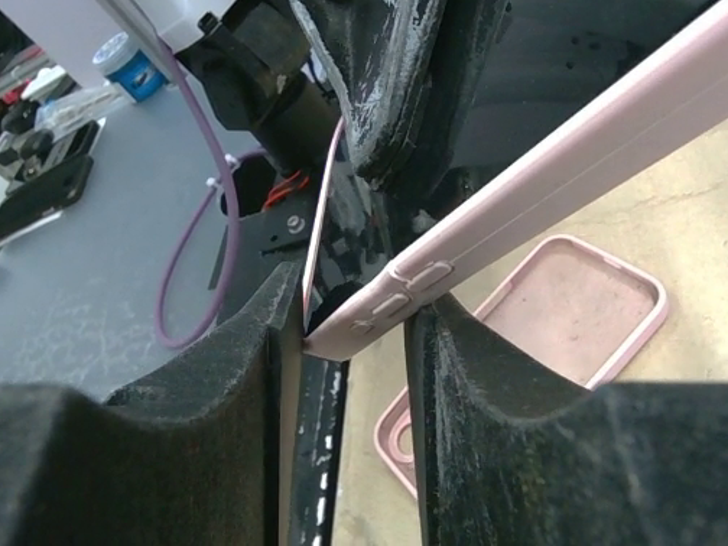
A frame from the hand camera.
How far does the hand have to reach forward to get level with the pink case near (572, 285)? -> 9.0 centimeters
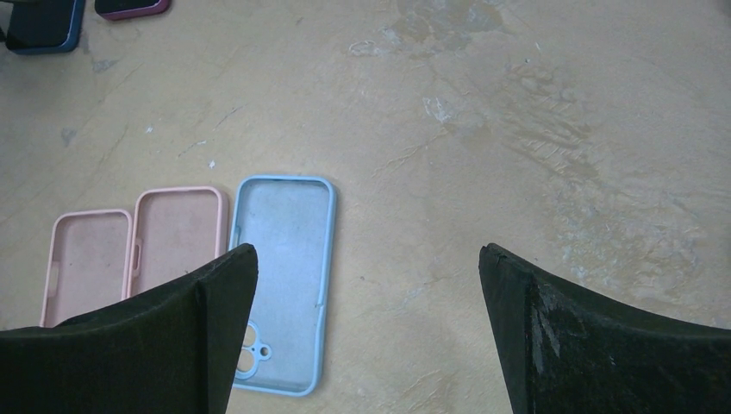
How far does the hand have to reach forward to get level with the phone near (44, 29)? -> 26.8 centimeters
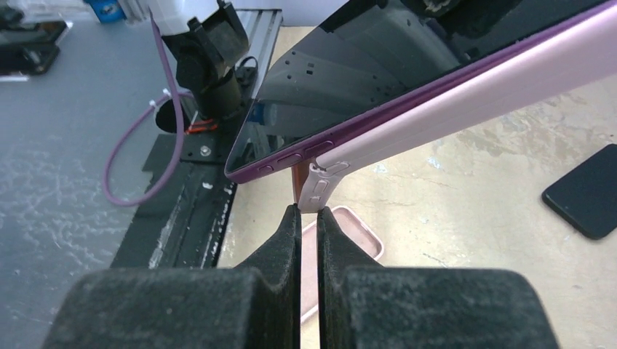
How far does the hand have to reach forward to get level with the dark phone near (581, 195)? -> 12.5 centimeters
